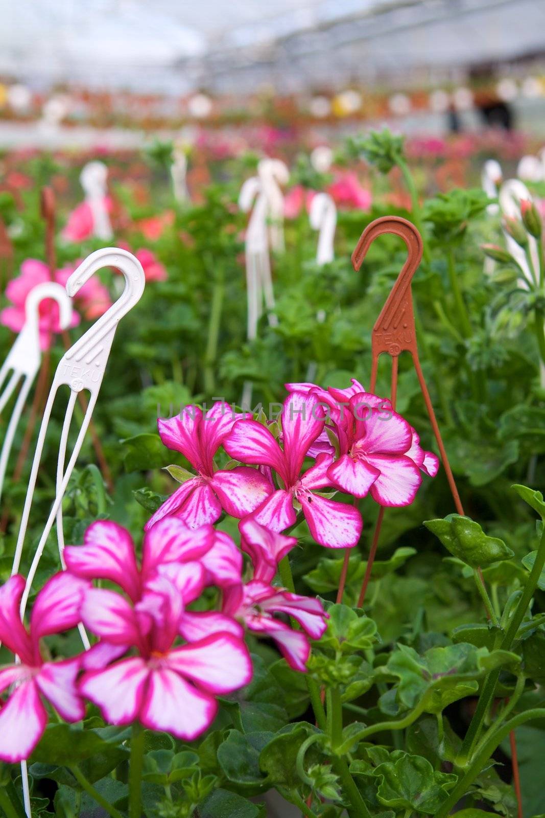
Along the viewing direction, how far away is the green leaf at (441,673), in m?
About 0.596 meters

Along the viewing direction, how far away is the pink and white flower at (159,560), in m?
About 0.542 meters

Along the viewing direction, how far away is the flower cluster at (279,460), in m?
About 0.599 meters

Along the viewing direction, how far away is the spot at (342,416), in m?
About 0.612 meters

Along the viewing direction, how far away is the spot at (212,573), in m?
About 0.536 meters

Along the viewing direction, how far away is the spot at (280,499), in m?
About 0.588 meters

